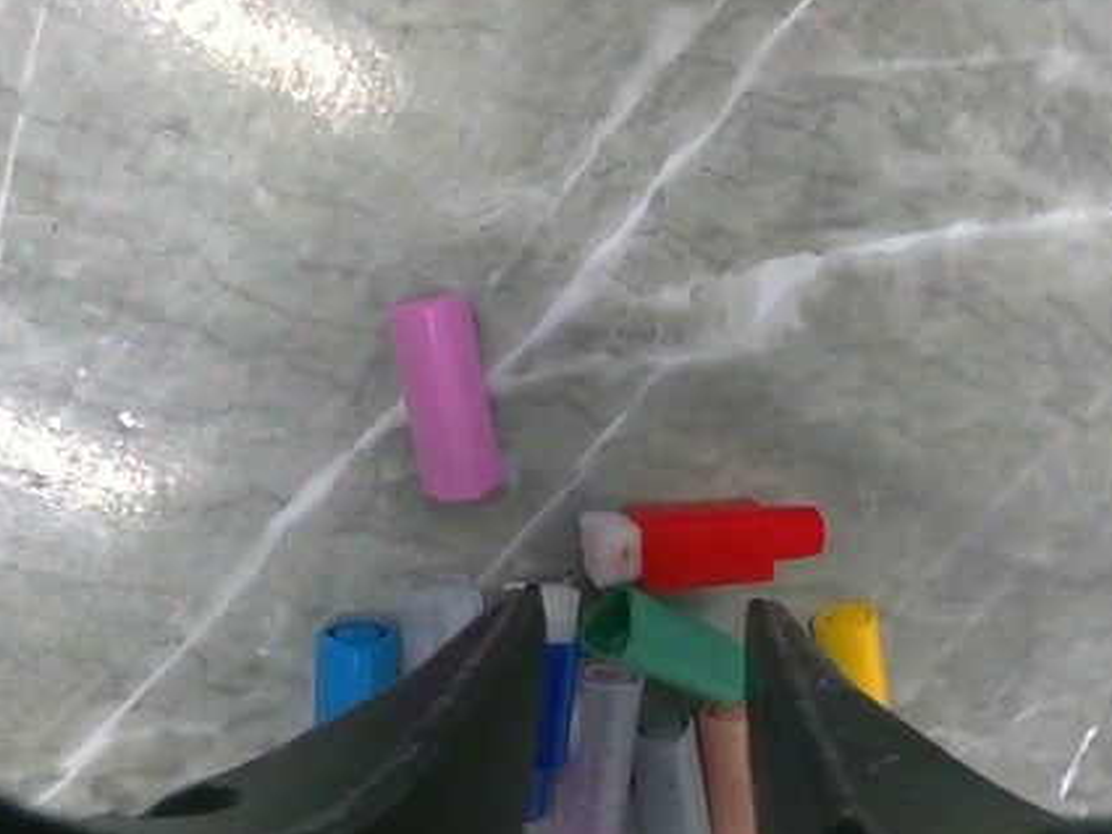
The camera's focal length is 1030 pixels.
If you number the objects in this photo along a horizontal line so that the small green pen cap at x=656, y=641 gets a smaller number than the pink cap at x=441, y=371, do you start counting from the right or left?
Answer:
right
In the camera image, the pink cap at x=441, y=371 is present on which side of the small green pen cap at x=656, y=641: right or left?
Answer:
left
